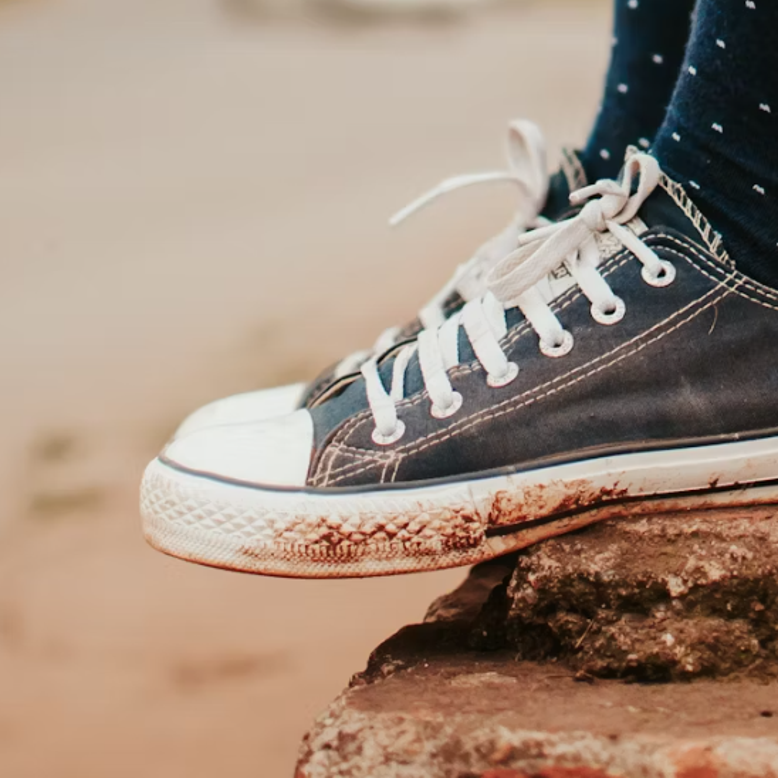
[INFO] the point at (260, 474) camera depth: 61.8 centimeters
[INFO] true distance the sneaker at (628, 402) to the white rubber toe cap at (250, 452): 11.2 centimeters
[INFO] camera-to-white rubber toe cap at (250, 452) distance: 62.5 centimeters
